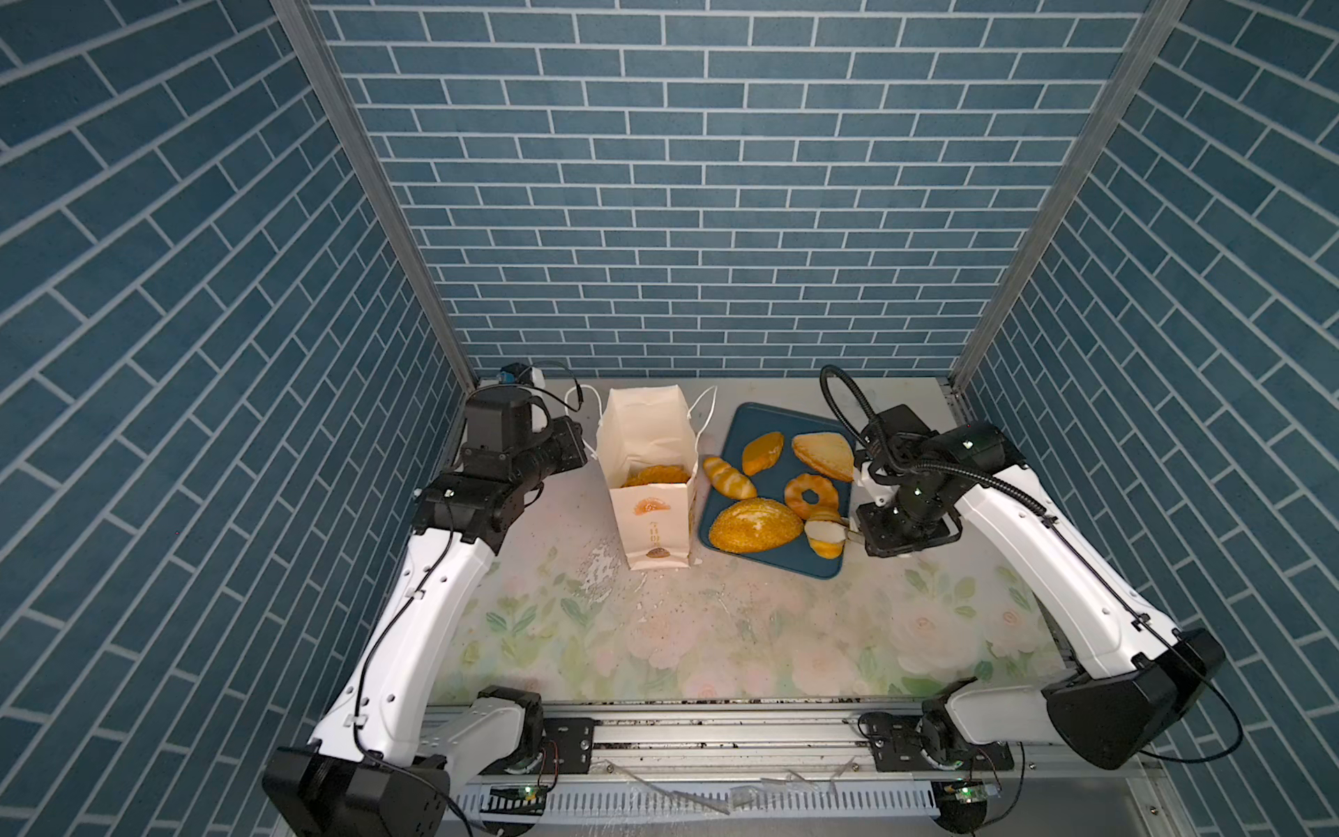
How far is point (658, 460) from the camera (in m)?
1.03
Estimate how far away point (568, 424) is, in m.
0.64
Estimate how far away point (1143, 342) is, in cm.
77.0
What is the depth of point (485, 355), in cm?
123.8
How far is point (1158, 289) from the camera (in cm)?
73.9
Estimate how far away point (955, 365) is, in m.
1.26
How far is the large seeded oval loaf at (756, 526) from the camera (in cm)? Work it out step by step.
Actual span ~ 9.6 cm
Edges: (756, 499), (756, 552)
Span in pixels = 552 - 499 = 53 px
Focal length ~ 510 px
Depth = focal length * actual span / span in pixels = 510 * 9.6 / 53 = 92.4 cm
